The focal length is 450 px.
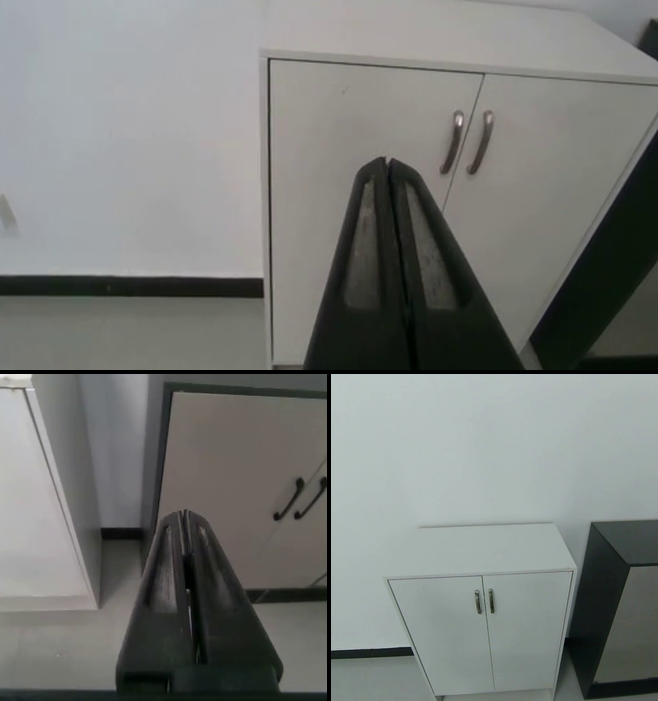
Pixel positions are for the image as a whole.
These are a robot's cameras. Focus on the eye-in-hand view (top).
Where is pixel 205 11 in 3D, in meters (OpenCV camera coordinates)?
(-0.193, -0.273, 0.713)

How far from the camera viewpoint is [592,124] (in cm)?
54.4

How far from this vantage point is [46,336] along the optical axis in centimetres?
100.0

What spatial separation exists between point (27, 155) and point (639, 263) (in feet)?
3.669

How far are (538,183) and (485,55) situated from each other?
0.204 metres

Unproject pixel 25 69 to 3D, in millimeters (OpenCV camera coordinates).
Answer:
(-498, -189, 757)

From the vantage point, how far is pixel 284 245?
62.5 cm

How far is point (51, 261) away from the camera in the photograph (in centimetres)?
101.4

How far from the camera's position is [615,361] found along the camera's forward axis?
3.081 feet

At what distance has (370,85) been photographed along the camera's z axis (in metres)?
0.488

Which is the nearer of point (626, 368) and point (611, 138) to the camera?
point (611, 138)

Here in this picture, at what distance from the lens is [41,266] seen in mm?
1024

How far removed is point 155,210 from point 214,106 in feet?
0.927

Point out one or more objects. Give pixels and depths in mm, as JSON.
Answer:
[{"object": "floor", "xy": [95, 349], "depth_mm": 984}]

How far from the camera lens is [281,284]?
678 millimetres

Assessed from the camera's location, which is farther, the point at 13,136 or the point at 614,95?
the point at 13,136

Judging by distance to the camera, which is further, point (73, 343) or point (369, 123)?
point (73, 343)

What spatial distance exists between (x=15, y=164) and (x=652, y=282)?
1.180m
